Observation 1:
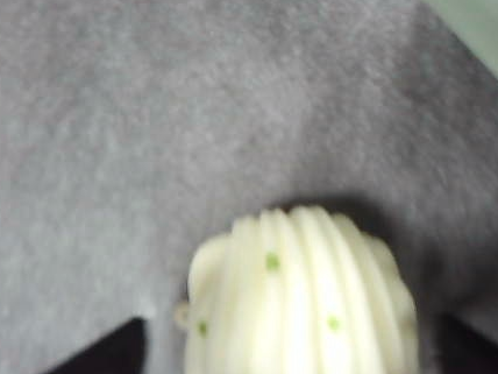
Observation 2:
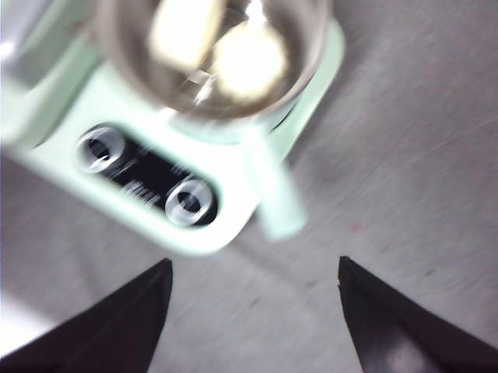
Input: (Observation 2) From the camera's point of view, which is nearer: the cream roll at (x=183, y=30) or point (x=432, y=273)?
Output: the cream roll at (x=183, y=30)
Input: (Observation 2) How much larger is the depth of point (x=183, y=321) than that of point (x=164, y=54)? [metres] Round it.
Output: about 0.10 m
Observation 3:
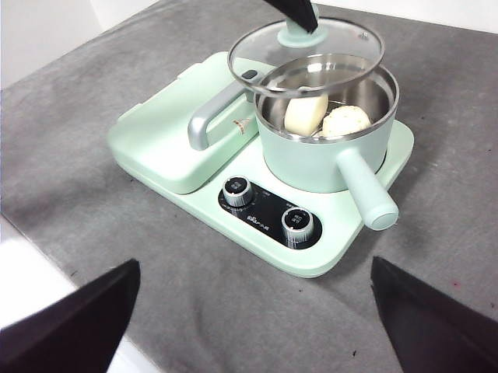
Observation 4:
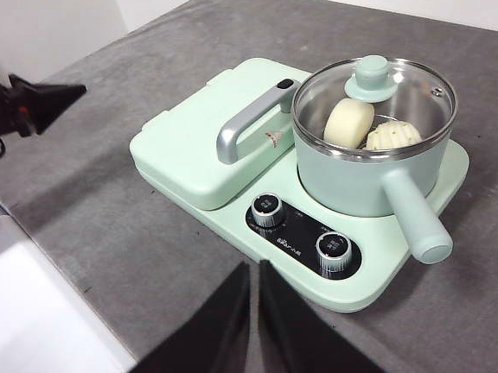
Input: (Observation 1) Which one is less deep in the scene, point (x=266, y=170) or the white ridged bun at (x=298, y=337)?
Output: the white ridged bun at (x=298, y=337)
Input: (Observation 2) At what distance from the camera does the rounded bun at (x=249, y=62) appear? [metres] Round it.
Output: about 0.25 m
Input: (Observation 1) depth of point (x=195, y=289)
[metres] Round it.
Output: about 0.12 m
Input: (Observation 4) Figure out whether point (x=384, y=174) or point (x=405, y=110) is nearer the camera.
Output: point (x=384, y=174)
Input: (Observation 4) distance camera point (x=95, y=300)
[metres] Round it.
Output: about 0.45 m
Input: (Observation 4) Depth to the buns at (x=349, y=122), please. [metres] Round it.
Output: about 0.41 m
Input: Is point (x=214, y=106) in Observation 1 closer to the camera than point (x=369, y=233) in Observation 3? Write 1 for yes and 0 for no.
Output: 1
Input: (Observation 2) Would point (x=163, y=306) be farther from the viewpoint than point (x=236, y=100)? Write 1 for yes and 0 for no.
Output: 0
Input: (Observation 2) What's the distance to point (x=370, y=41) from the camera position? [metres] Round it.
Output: about 0.38 m
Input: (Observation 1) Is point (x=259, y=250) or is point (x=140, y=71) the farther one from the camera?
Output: point (x=140, y=71)
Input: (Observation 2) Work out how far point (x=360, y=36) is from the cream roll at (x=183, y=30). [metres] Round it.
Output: about 0.22 m
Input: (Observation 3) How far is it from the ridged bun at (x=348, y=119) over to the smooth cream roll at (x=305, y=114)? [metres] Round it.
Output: about 0.05 m
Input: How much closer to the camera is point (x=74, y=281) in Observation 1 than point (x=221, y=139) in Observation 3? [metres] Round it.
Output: 0.30 m
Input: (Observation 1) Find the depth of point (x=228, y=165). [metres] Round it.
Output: about 0.13 m
